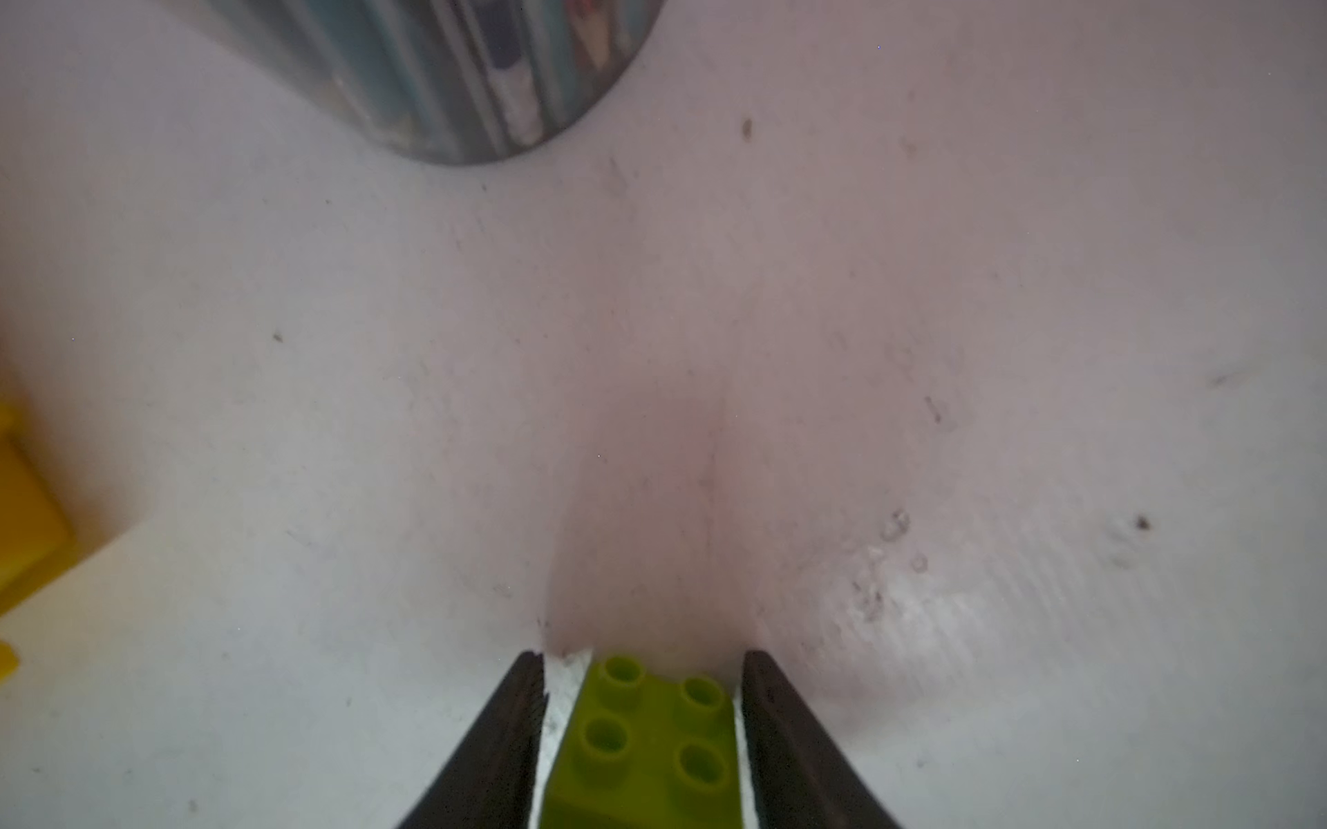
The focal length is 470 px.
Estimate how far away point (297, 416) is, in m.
0.105
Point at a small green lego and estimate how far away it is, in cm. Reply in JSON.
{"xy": [647, 755], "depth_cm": 8.0}
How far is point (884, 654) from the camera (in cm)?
9.3
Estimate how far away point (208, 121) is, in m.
0.100
